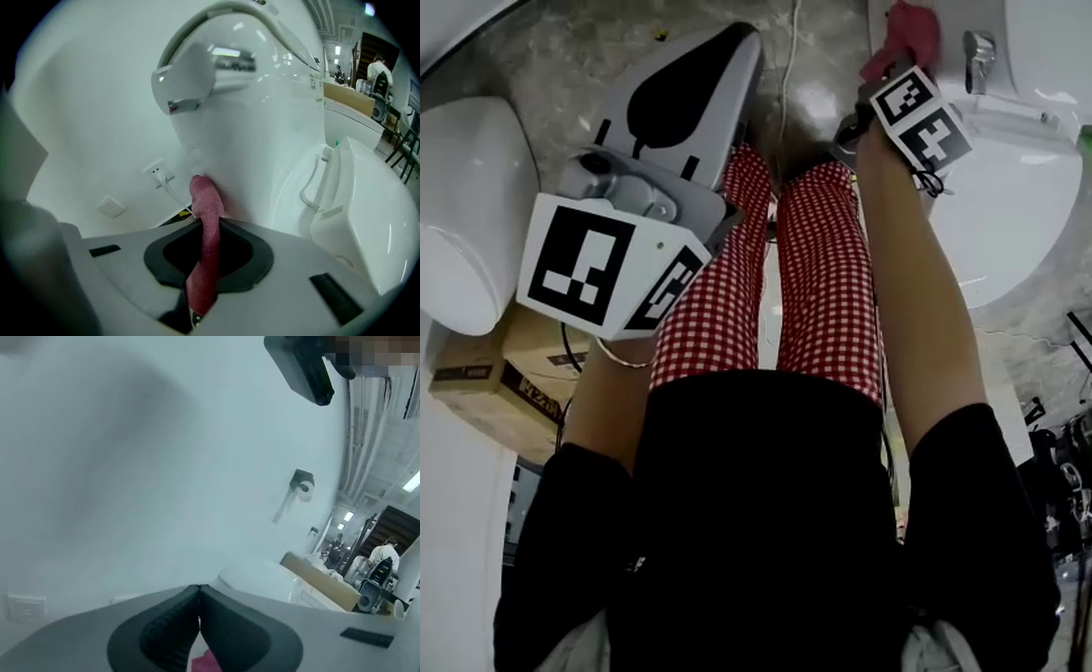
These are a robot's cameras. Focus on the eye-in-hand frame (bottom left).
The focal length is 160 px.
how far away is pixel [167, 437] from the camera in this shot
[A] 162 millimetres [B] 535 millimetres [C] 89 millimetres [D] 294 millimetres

D

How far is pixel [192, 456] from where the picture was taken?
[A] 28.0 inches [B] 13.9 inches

B

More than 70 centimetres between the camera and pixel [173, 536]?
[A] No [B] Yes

A

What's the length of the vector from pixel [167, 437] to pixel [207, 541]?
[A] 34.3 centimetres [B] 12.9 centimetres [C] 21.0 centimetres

A

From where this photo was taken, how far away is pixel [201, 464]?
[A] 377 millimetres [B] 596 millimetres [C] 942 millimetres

A

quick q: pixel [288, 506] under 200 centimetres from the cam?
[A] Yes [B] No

A

